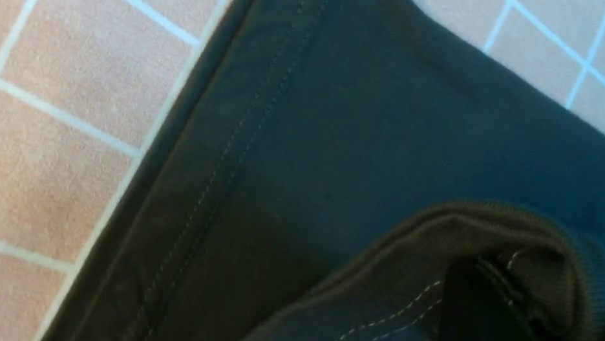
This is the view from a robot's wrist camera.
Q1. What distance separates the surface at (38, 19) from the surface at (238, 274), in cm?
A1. approx. 9.8 cm

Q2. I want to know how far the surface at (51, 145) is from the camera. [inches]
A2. approx. 6.6 in

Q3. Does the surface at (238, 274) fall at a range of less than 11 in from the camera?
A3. yes

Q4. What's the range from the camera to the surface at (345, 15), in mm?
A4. approx. 199 mm

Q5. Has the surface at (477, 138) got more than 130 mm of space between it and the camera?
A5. yes

